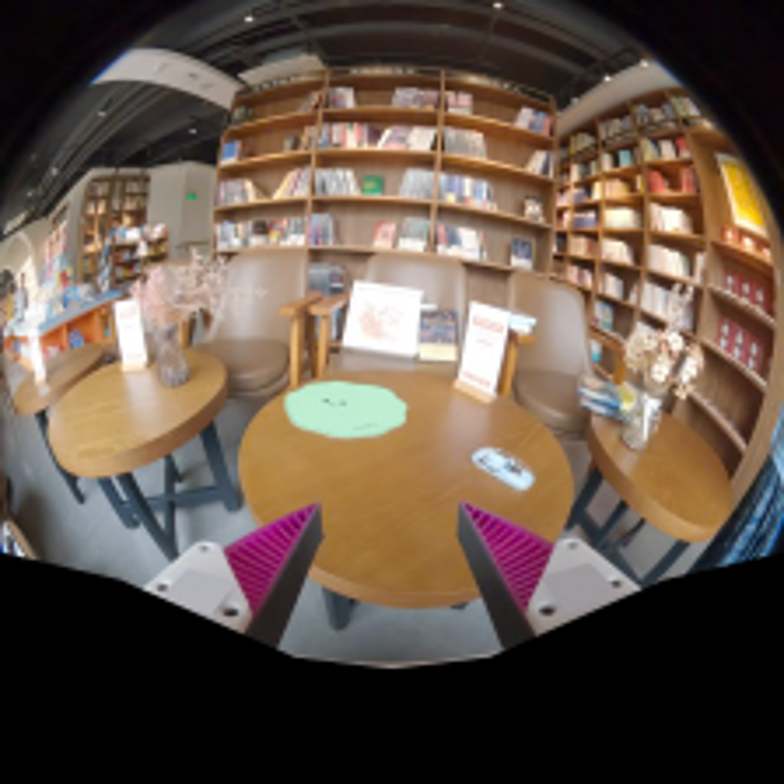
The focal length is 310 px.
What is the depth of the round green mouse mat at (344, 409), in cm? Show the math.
Physical size ≈ 24.5 cm
Endpoints: (285, 409), (404, 409)
Apparent size = 404 - 285 = 119 px
Depth = focal length · physical size / apparent size = 310 · 24.5 / 119 = 63.8 cm
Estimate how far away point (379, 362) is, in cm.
112.4
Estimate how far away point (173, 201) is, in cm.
389.7
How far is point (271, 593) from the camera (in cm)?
7.8
